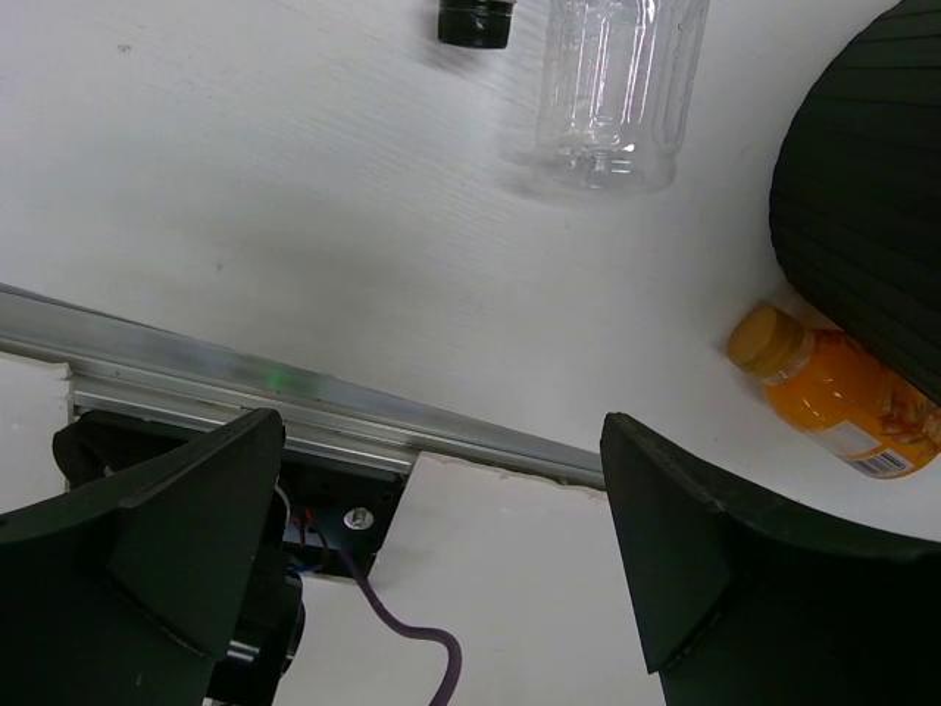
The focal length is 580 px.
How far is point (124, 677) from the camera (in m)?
0.083
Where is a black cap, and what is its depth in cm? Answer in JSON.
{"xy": [468, 22], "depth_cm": 22.8}
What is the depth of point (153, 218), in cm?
28.7
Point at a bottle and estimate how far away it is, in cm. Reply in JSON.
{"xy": [828, 386], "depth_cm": 31.3}
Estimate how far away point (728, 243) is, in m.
0.322
